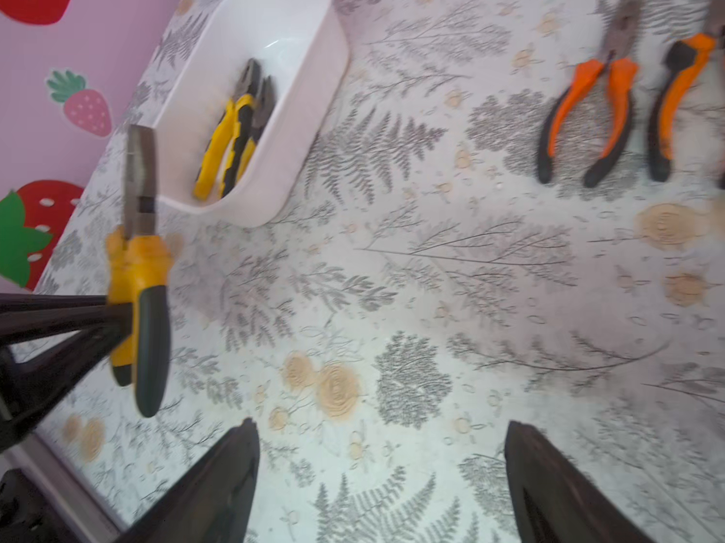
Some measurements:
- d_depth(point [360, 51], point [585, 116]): 117mm
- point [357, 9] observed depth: 373mm
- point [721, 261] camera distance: 183mm
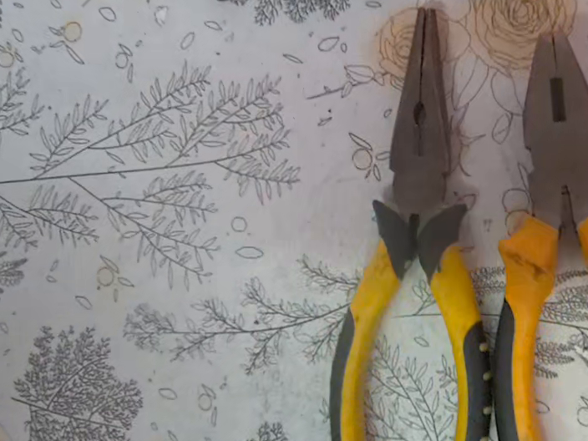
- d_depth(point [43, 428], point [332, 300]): 48mm
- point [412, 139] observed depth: 200mm
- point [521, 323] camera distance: 174mm
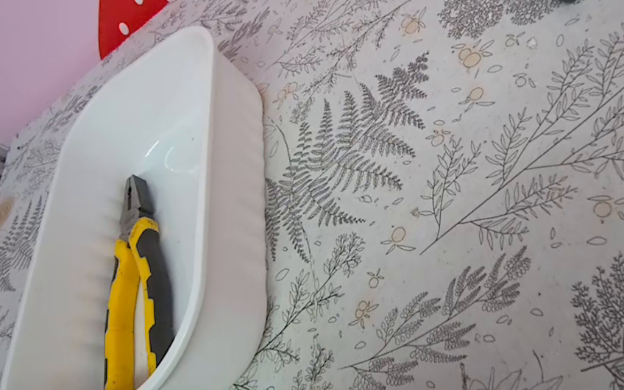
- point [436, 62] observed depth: 287mm
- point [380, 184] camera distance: 285mm
